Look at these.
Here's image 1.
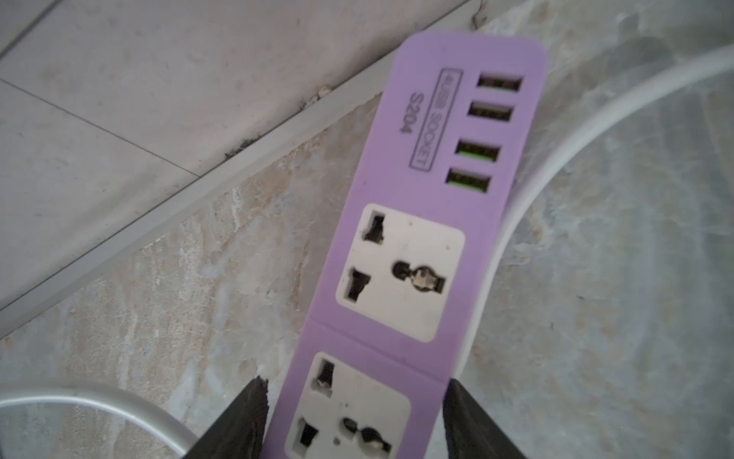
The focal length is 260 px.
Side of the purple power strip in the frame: right.
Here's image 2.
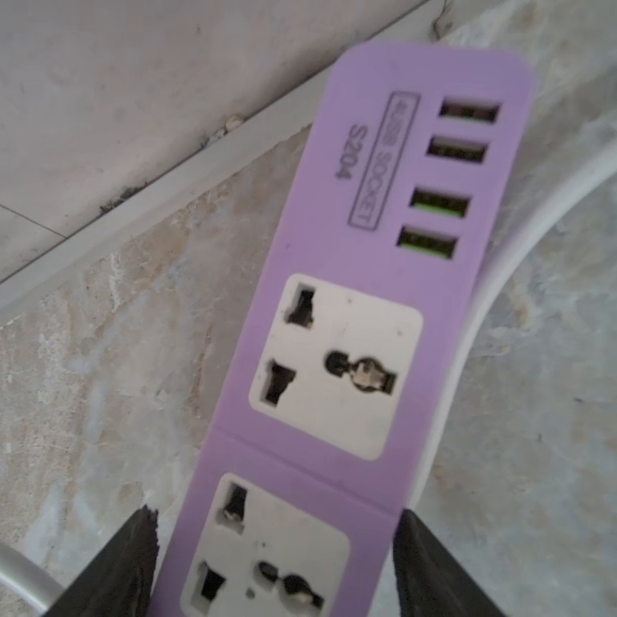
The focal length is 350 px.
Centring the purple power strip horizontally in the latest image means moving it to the left.
